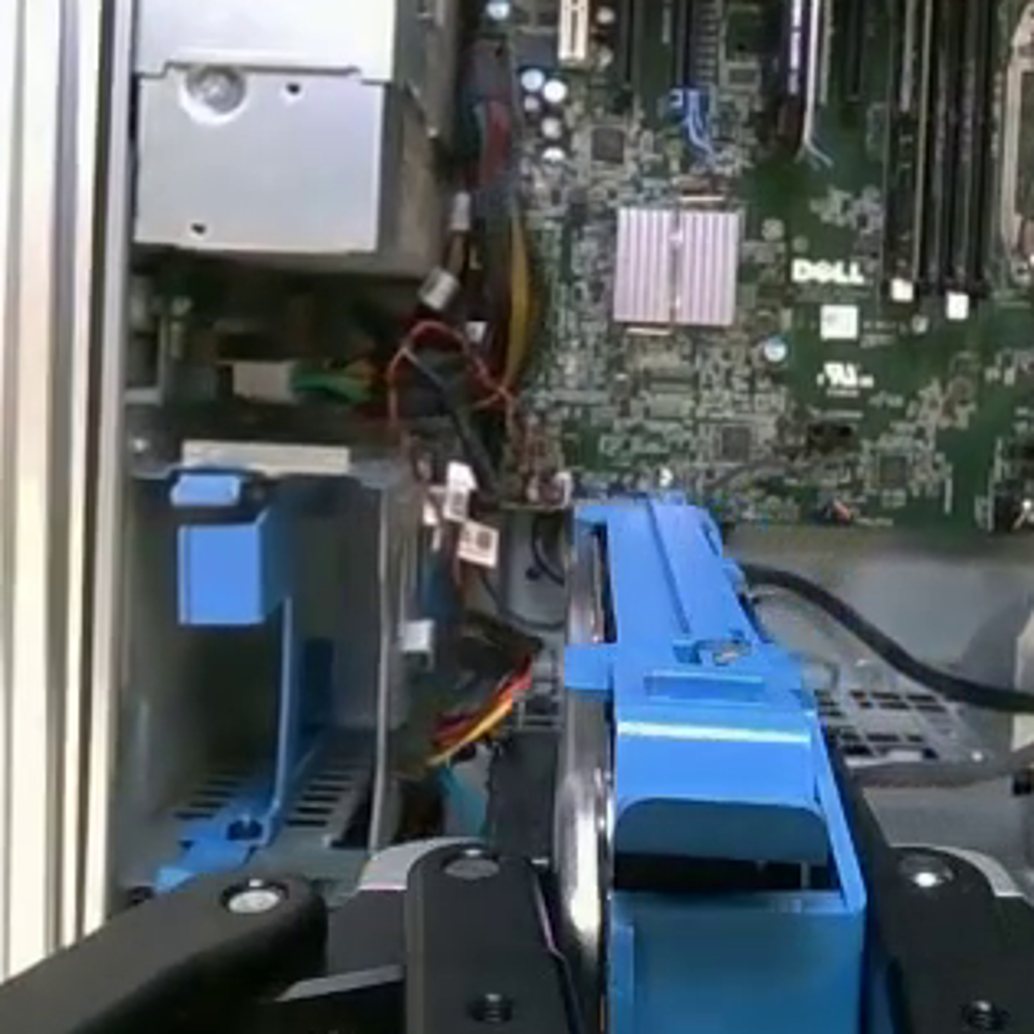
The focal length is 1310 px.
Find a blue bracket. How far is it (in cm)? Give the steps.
Location: (736, 897)
Endpoints: (613, 822), (838, 799)
Size in the image = √((838 − 613)² + (822 − 799)²) = 226 px
True size ≈ 1.9 cm
Distance from the camera = focal length × true size ÷ size in the image = 1310 × 1.9 ÷ 226 = 11.0 cm
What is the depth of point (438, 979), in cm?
9.1
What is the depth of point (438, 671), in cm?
34.2
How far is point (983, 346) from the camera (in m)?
0.479
